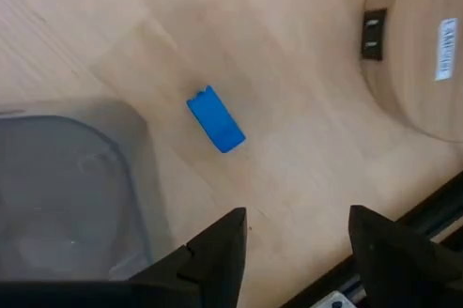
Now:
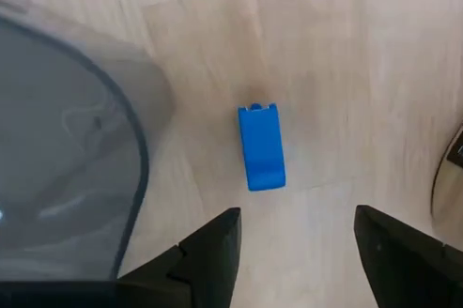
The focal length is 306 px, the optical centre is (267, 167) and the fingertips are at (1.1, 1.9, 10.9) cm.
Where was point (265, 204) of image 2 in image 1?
[241, 157]
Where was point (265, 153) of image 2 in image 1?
[220, 124]
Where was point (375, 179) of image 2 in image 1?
[317, 102]
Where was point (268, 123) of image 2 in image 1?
[211, 102]
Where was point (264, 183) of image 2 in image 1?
[230, 144]
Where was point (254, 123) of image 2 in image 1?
[202, 106]
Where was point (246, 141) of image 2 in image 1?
[203, 121]
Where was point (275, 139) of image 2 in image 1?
[222, 110]
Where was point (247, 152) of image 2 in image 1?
[207, 129]
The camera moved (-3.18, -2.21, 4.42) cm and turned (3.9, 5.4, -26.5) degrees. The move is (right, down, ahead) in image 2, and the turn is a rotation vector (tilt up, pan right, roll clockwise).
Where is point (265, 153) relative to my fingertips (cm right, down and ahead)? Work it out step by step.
In image 1: (220, 124)
Lens distortion: small
Without the rotation = (220, 124) rotated by (-3.9, -5.4, 26.5) degrees = (211, 121)
Shift in x = 211 - 265 = -54 px
Pixels from centre = 211 - 267 = -56 px
Depth = (focal length * move right - pixels from centre * move ahead) / shift = (306 * (-3.18) - (-56) * 4.42) / (-54) = (-973.08 - (-247.52)) / (-54) = -725.56 / (-54) = 13.4 cm
Right of the camera = (x - centre x) * depth / focal length = (265 - 267) * 13.4 / 306 = -0.1 cm
Down from the camera = (y - centre y) * depth / focal length = (153 - 167) * 13.4 / 306 = -0.6 cm
From the fingertips = (right, down, depth) - fingertips = (-0.1, -0.6, 13.4) - (1.1, 1.9, 10.9) = (-1.2, -2.5, 2.5) cm
If I closed now, would that point be between the fingertips? no
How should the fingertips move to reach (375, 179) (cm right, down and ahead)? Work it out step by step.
In image 1: (317, 102)
Lens distortion: small
Without the rotation = (317, 102) rotated by (-3.9, -5.4, 26.5) degrees = (307, 145)
Shift in x = 307 - 375 = -68 px
Pixels from centre = 307 - 267 = 40 px
Depth = (focal length * move right - pixels from centre * move ahead) / shift = (306 * (-3.18) - 40 * 4.42) / (-68) = (-973.08 - 176.8) / (-68) = -1149.88 / (-68) = 16.9 cm
Right of the camera = (x - centre x) * depth / focal length = (375 - 267) * 16.9 / 306 = 6.0 cm
Down from the camera = (y - centre y) * depth / focal length = (179 - 167) * 16.9 / 306 = 0.7 cm
From the fingertips = (right, down, depth) - fingertips = (6.0, 0.7, 16.9) - (1.1, 1.9, 10.9) = (4.9, -1.2, 6.0) cm
If I closed now, would that point be between the fingertips? no
